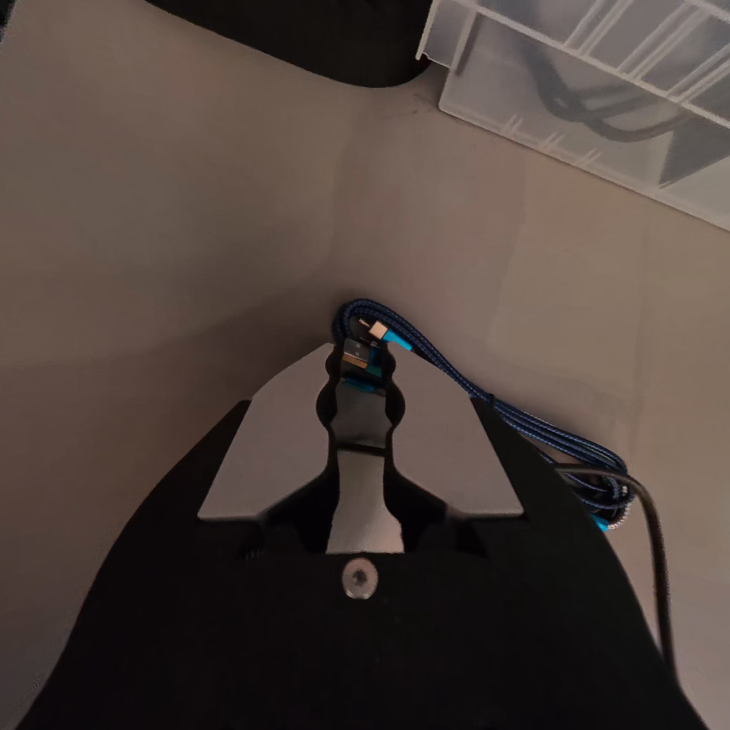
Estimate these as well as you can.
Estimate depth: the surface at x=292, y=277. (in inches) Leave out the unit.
6.1
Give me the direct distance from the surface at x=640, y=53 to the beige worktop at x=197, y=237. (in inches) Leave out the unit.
7.6
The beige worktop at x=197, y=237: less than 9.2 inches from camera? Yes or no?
Yes
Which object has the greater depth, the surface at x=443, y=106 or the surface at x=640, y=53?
surface at x=443, y=106
